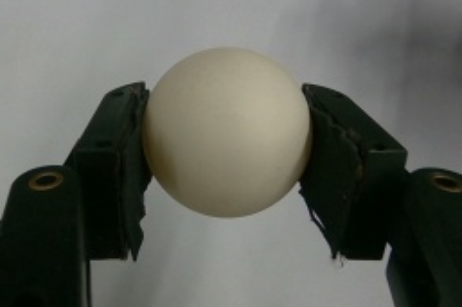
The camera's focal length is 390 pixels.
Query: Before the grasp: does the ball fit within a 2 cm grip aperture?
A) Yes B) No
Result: B)
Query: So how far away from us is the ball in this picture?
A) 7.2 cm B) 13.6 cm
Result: A)
